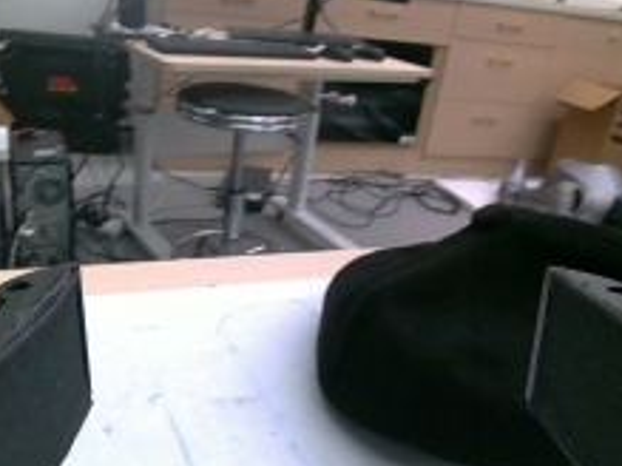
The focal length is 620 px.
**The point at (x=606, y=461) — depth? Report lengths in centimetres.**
8.8 cm

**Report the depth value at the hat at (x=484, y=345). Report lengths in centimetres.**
29.2 cm

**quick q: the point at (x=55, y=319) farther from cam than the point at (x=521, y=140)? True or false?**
false

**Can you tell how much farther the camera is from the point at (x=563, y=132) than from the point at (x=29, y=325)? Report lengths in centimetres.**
308.5 cm

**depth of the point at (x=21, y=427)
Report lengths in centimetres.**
7.1 cm

